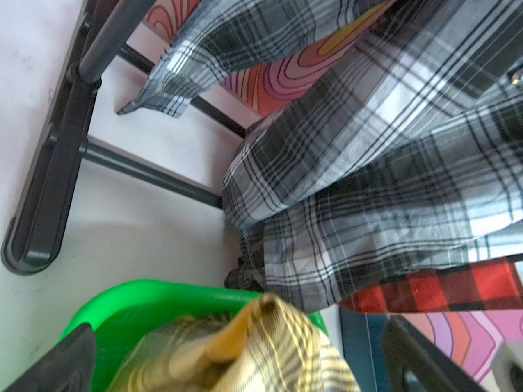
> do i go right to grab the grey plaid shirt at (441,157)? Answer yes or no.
Yes
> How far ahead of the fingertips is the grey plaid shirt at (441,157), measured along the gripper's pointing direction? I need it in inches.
7.4 in
